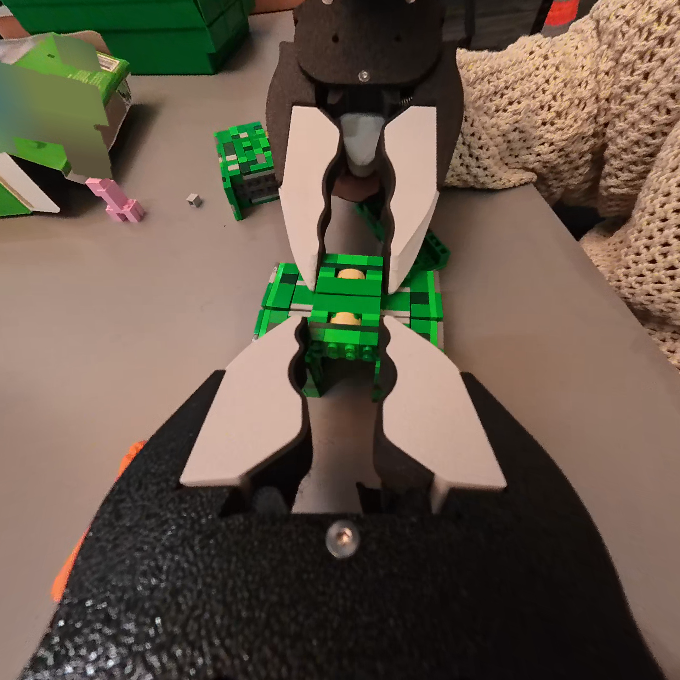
What's the range from the camera to the surface at (x=426, y=299)? Round it.
15 cm

So how far is the surface at (x=243, y=251) from the surface at (x=426, y=299)? Round it.
17 cm

Give the depth of the surface at (x=221, y=13) relative to the camera. Round it.
41 cm

